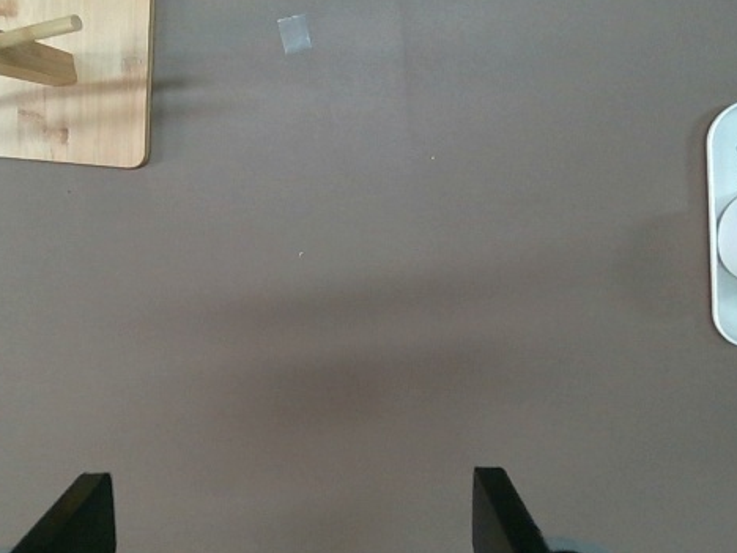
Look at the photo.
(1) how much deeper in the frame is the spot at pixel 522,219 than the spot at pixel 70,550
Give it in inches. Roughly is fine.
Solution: 17
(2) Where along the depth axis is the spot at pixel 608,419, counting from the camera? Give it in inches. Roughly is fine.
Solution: 23
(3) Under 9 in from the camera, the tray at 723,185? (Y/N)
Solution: N
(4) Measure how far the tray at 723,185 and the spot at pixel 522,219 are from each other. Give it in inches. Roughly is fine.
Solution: 7
